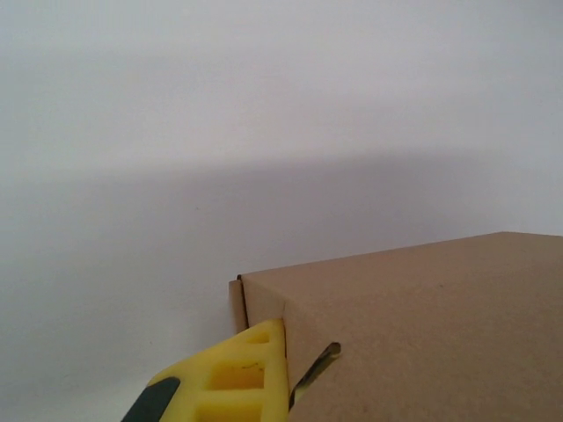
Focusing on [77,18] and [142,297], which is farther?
[77,18]

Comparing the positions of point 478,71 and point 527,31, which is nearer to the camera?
point 478,71

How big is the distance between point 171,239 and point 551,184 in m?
0.32

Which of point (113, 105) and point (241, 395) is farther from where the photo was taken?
point (113, 105)

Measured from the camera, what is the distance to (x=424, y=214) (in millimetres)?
246

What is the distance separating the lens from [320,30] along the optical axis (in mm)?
297

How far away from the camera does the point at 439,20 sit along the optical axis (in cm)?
35.5

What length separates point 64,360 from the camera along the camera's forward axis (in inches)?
6.09

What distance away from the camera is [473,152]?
28.8 centimetres

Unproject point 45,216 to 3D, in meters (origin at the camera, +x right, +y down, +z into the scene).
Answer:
(-0.121, 0.003, 0.177)

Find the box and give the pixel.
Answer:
[423,324]

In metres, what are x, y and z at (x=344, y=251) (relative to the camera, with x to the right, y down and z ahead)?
(0.041, 0.025, 0.217)

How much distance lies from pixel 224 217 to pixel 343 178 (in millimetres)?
89

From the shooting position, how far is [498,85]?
337 mm

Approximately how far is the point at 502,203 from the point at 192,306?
0.818ft

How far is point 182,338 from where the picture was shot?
17.1cm

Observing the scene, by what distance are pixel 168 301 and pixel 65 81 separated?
151 mm

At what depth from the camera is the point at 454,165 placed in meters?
0.28
